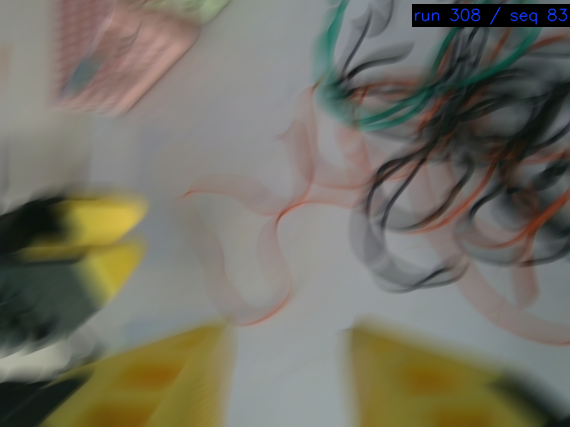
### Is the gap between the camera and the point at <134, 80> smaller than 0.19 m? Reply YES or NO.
NO.

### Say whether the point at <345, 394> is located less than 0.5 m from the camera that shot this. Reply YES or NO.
YES.

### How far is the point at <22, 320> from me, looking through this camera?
0.208 m from the camera.

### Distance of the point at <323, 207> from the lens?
It's 0.218 m away.

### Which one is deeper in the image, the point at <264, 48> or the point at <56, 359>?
The point at <56, 359>, it's more distant.

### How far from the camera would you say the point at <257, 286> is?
0.261 m from the camera.

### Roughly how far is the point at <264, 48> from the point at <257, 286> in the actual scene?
They're about 0.181 m apart.

